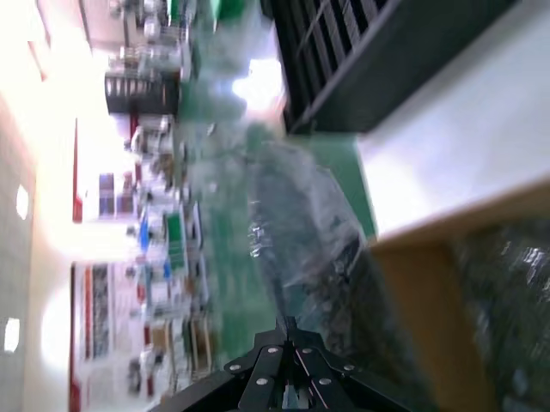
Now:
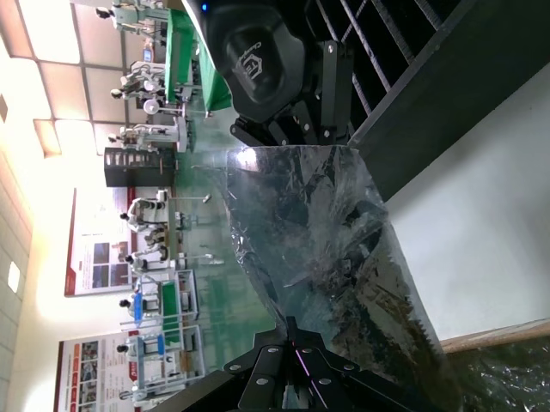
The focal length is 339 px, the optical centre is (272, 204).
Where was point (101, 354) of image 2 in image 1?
[111, 278]
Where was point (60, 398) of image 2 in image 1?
[75, 315]
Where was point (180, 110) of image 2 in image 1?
[183, 31]
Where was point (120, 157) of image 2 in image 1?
[121, 85]
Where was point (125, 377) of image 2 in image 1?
[134, 298]
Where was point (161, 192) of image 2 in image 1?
[165, 121]
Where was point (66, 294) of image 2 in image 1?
[74, 221]
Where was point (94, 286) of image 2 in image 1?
[101, 213]
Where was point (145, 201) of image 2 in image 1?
[149, 129]
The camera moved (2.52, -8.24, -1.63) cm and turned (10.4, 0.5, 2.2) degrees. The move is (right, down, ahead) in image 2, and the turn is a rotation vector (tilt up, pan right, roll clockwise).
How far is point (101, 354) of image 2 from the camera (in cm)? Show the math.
Same point in image 1: (111, 278)
Lens distortion: small
Corrected for the turn = (111, 278) rotated by (-10.4, -0.5, -2.2) degrees = (102, 353)
Disparity in x = 102 − 101 = 1 px, too small to triangulate
Depth by eye ≈ 673.1 cm
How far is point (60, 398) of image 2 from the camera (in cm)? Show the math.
Same point in image 1: (75, 315)
Lens distortion: small
Corrected for the turn = (75, 315) rotated by (-10.4, -0.5, -2.2) degrees = (60, 398)
Disparity in x = 60 − 60 = 0 px, too small to triangulate
Depth by eye ≈ 625.5 cm
